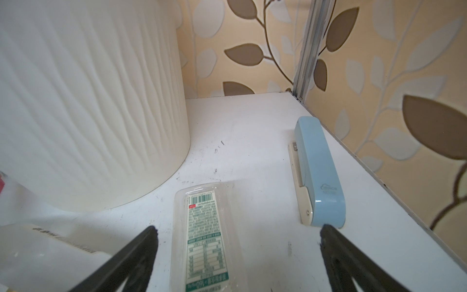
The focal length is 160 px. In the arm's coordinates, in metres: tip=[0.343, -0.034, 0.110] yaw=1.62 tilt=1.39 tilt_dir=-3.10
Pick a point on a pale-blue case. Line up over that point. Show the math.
Pale-blue case: pixel (318, 171)
Going straight down, the gripper lands at: (236, 265)
Error right in the picture ≈ 0.098 m
Error up in the picture ≈ 0.089 m
Picture right, in the arm's axes = (cos(yaw), sin(yaw)) = (cos(1.62), sin(1.62)) = (-0.049, 0.999)
Picture up, in the arm's axes = (-sin(yaw), cos(yaw)) = (-0.999, -0.049)
Move = error right × picture right + error up × picture up = 0.098 × (-0.049, 0.999) + 0.089 × (-0.999, -0.049) = (-0.094, 0.094) m
Target = tip + move = (0.343, -0.034) + (-0.094, 0.094) = (0.249, 0.060) m
Distance to move = √((-0.094)² + 0.094²) = 0.133 m
Lined up before the move (within 0.02 m)? 0.133 ≥ 0.02, so no
